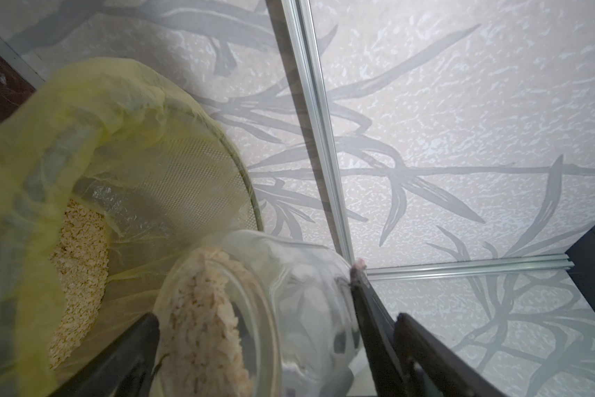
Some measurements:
Say whether the yellow bag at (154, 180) is less than 6 in from the pincer tips. Reply YES or NO. Answer: NO
